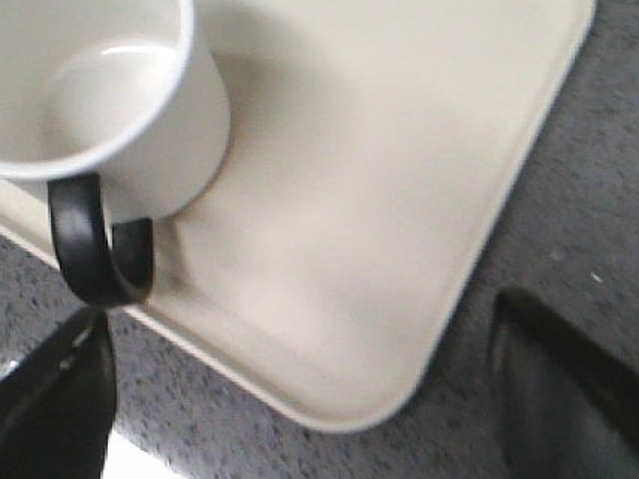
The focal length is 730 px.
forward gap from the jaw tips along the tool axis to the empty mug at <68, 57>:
21.9 centimeters
